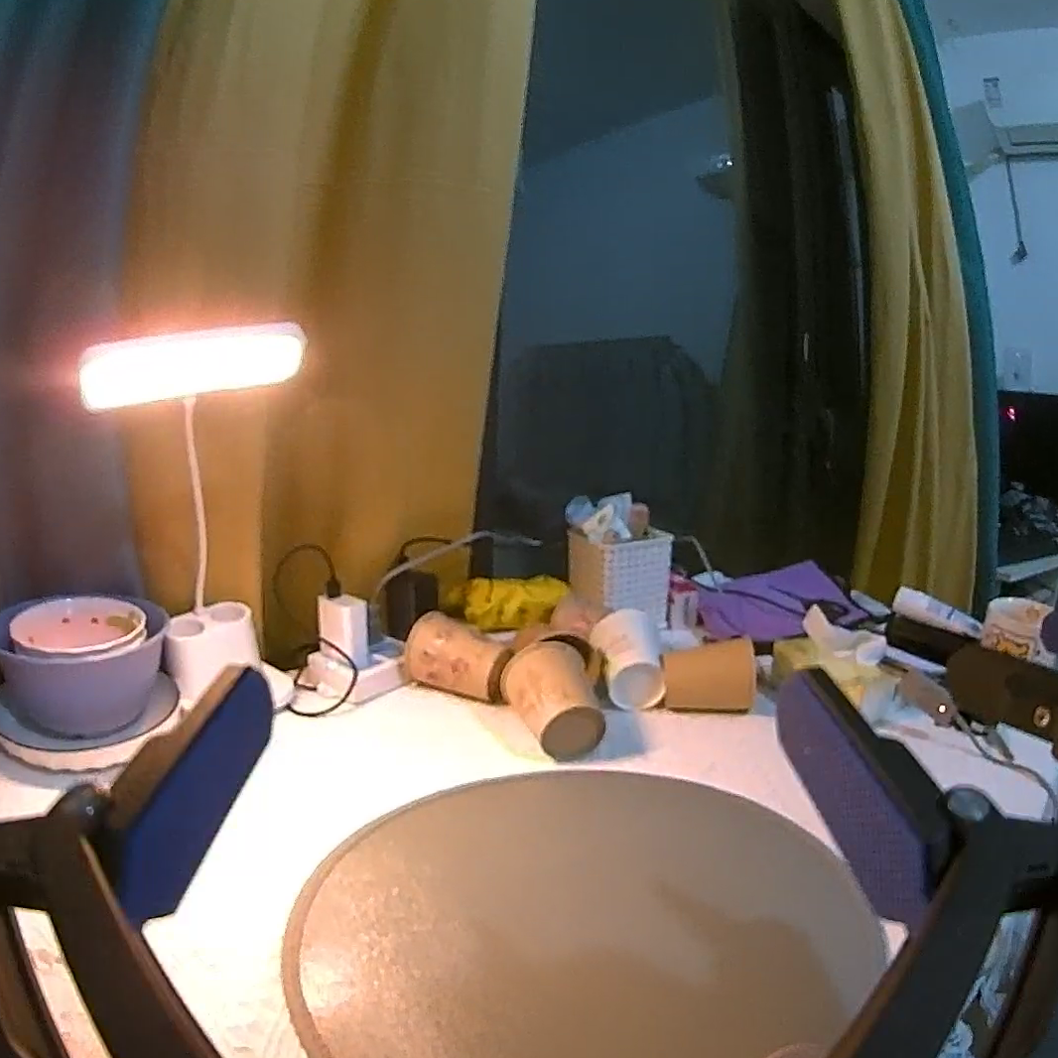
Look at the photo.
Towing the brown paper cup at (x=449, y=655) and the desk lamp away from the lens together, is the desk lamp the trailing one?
Yes

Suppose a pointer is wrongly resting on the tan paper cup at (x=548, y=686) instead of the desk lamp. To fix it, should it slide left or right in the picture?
Left

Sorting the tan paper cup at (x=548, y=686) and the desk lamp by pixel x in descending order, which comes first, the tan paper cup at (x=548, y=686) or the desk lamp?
The tan paper cup

